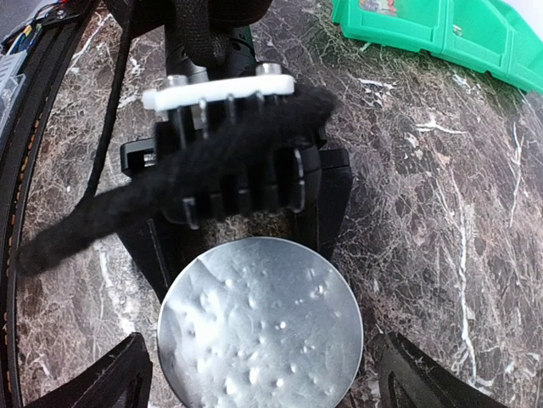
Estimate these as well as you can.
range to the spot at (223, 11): 11.9 cm
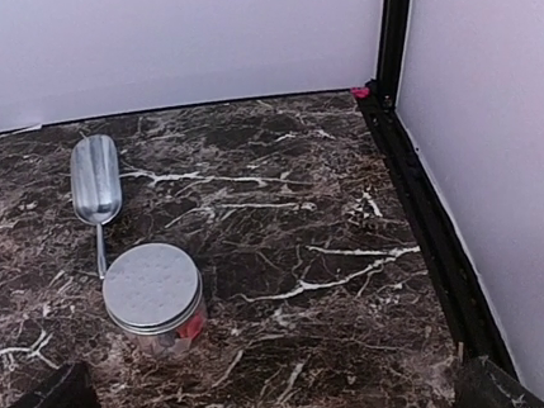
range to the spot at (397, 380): 34.2 cm
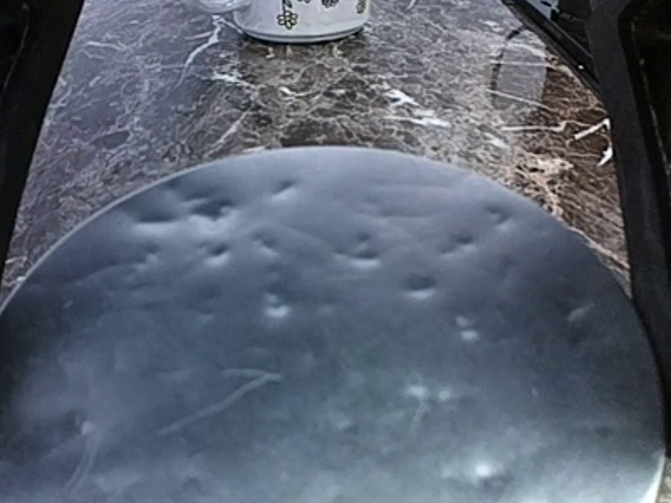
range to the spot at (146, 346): 6.2 cm
